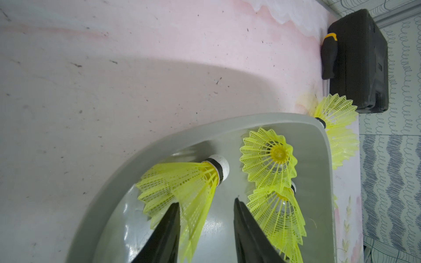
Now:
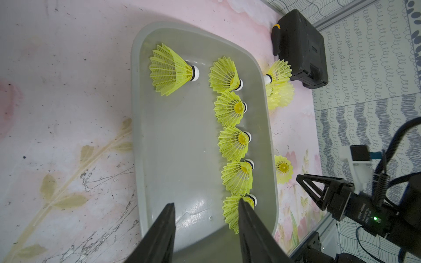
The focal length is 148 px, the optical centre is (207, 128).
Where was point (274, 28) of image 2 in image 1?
[328, 40]
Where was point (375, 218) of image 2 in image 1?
moved
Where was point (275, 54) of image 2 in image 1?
[324, 78]
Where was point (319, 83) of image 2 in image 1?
[377, 111]
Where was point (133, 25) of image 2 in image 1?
[97, 103]
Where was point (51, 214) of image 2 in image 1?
out of view
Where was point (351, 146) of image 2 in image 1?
moved
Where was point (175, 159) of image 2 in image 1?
out of view
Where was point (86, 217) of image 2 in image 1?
out of view
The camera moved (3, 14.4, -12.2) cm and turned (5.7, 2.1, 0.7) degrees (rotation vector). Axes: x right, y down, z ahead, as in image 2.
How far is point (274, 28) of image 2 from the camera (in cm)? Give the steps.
Match in image 1: (328, 40)
Lens distortion: small, but non-square pixels can throw off triangulation
Estimated depth ≈ 45.1 cm
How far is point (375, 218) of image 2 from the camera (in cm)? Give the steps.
Match in image 1: it moved, so can't triangulate
Estimated depth ≈ 26.4 cm
